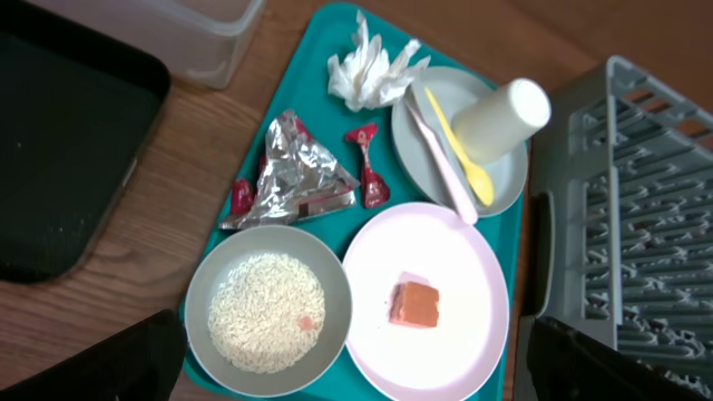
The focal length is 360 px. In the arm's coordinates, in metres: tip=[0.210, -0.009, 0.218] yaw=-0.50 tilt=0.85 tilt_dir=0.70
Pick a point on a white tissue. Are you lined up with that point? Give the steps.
White tissue: at (368, 82)
Spot straight below the gripper: (250, 321)
Error right in the picture: about 0.087 m
Error up in the picture: about 0.226 m
Picture right, in the arm's axes = (cos(yaw), sin(yaw)) = (cos(-0.50), sin(-0.50)) = (0.878, -0.479)
Picture up, in the arm's axes = (-sin(yaw), cos(yaw)) = (0.479, 0.878)
Move = error right * picture right + error up * picture up = 0.087 * (0.878, -0.479) + 0.226 * (0.479, 0.878) = (0.185, 0.157) m
Target = tip + move = (0.210, -0.009) + (0.185, 0.157) = (0.395, 0.148) m
Length of the move = sqrt(0.185^2 + 0.157^2) = 0.243 m
Lined up (within 0.02 m)? 0.243 >= 0.02, so no
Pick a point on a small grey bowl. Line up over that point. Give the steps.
Small grey bowl: at (271, 238)
Spot straight below the gripper: (250, 321)
Error right in the picture: about 0.009 m
Error up in the picture: about 0.065 m
Picture right, in the arm's axes = (cos(yaw), sin(yaw)) = (cos(-0.50), sin(-0.50)) = (0.878, -0.479)
Picture up, in the arm's axes = (-sin(yaw), cos(yaw)) = (0.479, 0.878)
Move = error right * picture right + error up * picture up = 0.009 * (0.878, -0.479) + 0.065 * (0.479, 0.878) = (0.039, 0.053) m
Target = tip + move = (0.210, -0.009) + (0.039, 0.053) = (0.249, 0.044) m
Length of the move = sqrt(0.039^2 + 0.053^2) = 0.066 m
Already lined up (within 0.02 m)? 0.066 >= 0.02, so no
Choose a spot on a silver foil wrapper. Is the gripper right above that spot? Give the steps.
Silver foil wrapper: at (305, 183)
Spot straight below the gripper: (250, 321)
Error right in the picture: about 0.034 m
Error up in the picture: about 0.117 m
Picture right, in the arm's axes = (cos(yaw), sin(yaw)) = (cos(-0.50), sin(-0.50)) = (0.878, -0.479)
Picture up, in the arm's axes = (-sin(yaw), cos(yaw)) = (0.479, 0.878)
Move = error right * picture right + error up * picture up = 0.034 * (0.878, -0.479) + 0.117 * (0.479, 0.878) = (0.086, 0.086) m
Target = tip + move = (0.210, -0.009) + (0.086, 0.086) = (0.296, 0.077) m
Length of the move = sqrt(0.086^2 + 0.086^2) = 0.122 m
Lined up (within 0.02 m)? 0.122 >= 0.02, so no
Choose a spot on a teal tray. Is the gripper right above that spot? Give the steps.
Teal tray: at (325, 115)
Spot straight below the gripper: (250, 321)
Error right in the picture: about 0.058 m
Error up in the picture: about 0.205 m
Picture right, in the arm's axes = (cos(yaw), sin(yaw)) = (cos(-0.50), sin(-0.50)) = (0.878, -0.479)
Picture up, in the arm's axes = (-sin(yaw), cos(yaw)) = (0.479, 0.878)
Move = error right * picture right + error up * picture up = 0.058 * (0.878, -0.479) + 0.205 * (0.479, 0.878) = (0.149, 0.152) m
Target = tip + move = (0.210, -0.009) + (0.149, 0.152) = (0.359, 0.143) m
Length of the move = sqrt(0.149^2 + 0.152^2) = 0.213 m
Lined up (within 0.02 m)? 0.213 >= 0.02, so no
